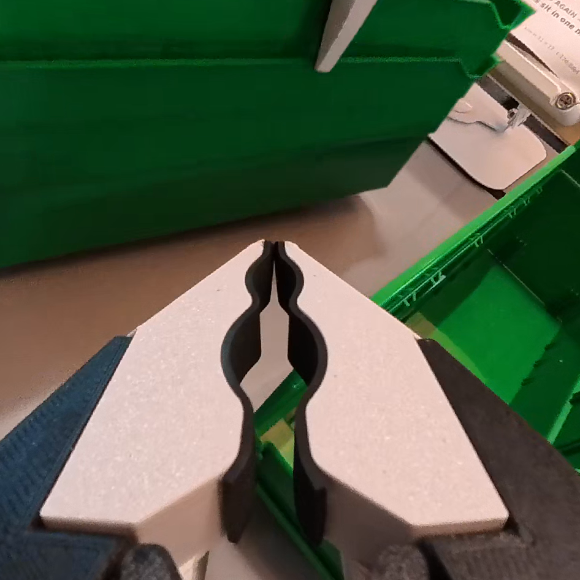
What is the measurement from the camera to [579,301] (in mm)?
362

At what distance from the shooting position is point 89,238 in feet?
0.721

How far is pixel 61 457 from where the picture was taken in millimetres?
70

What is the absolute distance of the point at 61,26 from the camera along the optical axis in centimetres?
13.7

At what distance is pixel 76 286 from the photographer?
23.1 centimetres

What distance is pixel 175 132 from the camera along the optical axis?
0.627 ft

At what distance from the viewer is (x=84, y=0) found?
0.444 feet

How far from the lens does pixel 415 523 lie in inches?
2.53

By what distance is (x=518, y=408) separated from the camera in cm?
29.5

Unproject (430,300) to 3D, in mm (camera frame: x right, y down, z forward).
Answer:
(92, 7, 329)

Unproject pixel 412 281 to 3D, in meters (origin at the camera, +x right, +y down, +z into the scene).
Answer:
(0.043, -0.003, 0.176)
